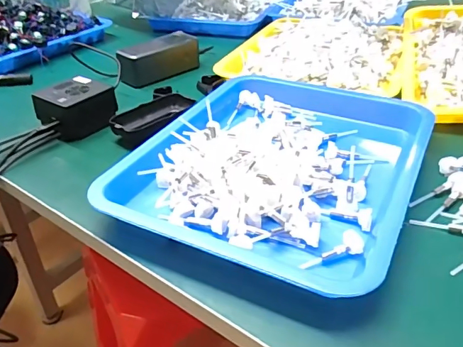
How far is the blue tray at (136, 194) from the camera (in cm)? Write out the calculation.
Endpoints: (90, 185), (385, 277)
True size ~ 32.6 cm
Apparent size = sqrt((385 - 90)**2 + (277 - 185)**2) = 309 px
Focal length ~ 440 px
Depth = focal length * true size / apparent size = 440 * 32.6 / 309 = 46.4 cm
